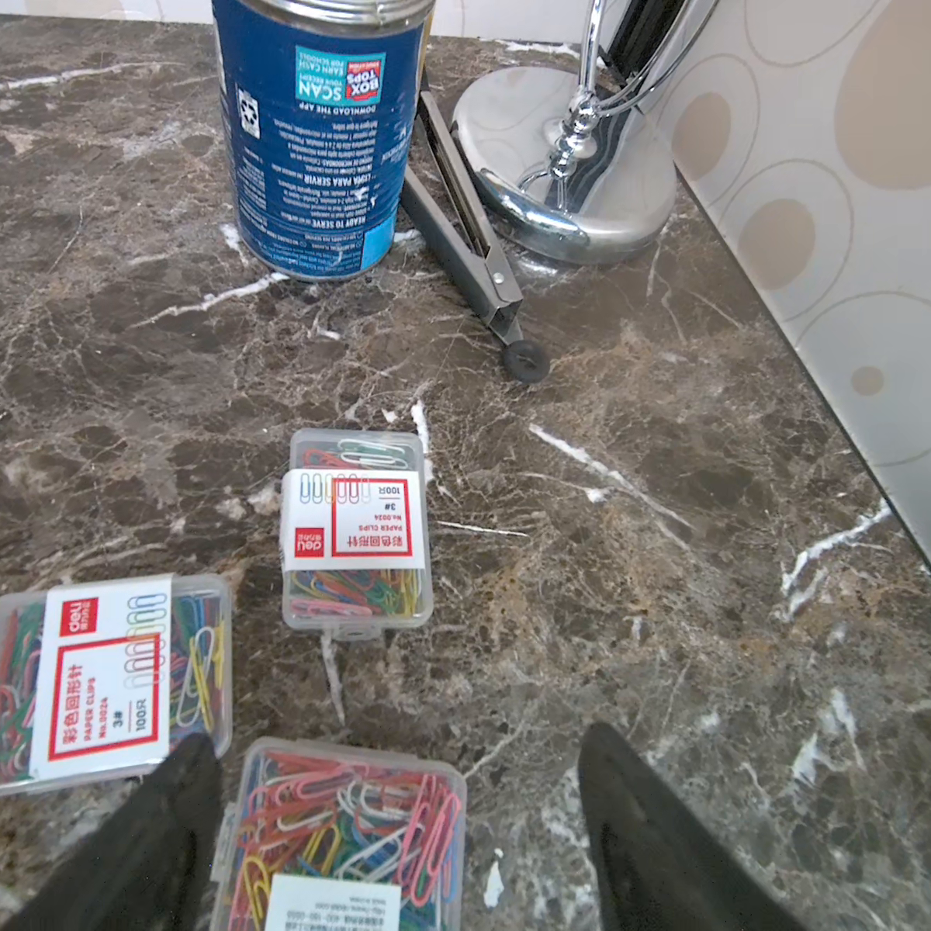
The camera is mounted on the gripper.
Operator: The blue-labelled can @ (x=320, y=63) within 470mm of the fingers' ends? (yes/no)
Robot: yes
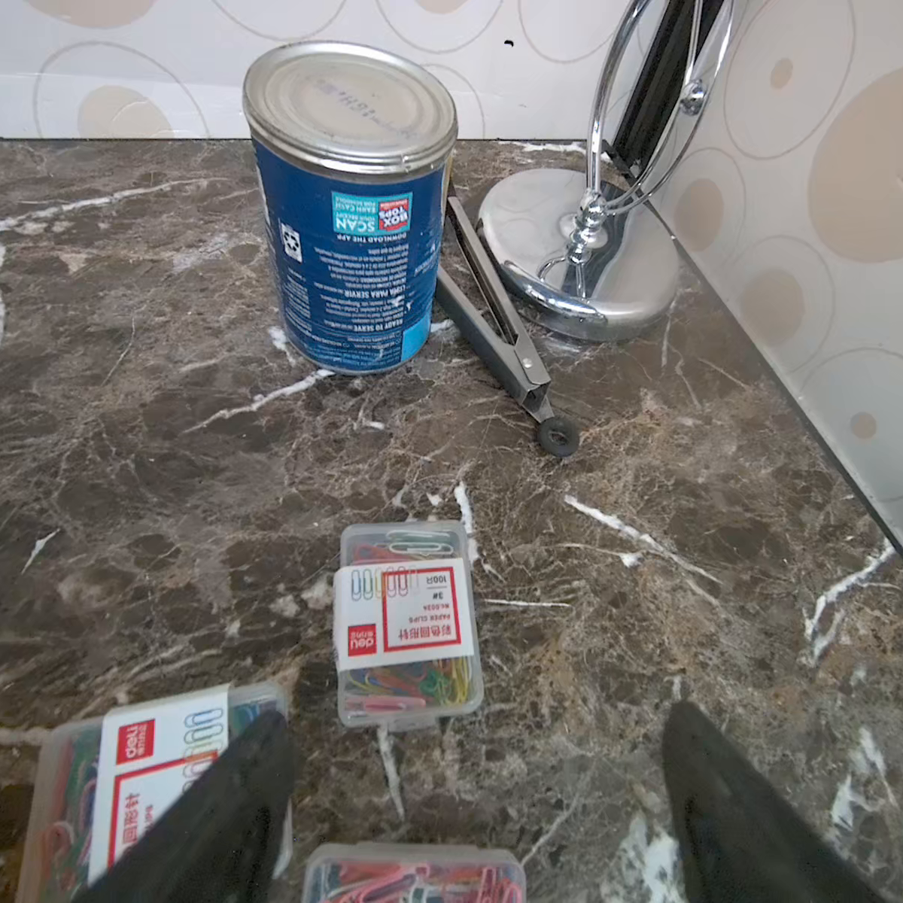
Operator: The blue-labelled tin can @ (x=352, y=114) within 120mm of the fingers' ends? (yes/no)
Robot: no
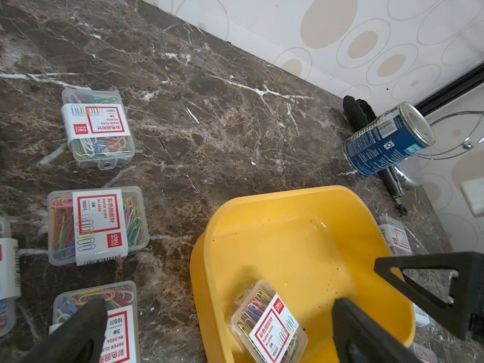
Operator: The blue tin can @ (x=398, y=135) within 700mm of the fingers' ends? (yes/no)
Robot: yes
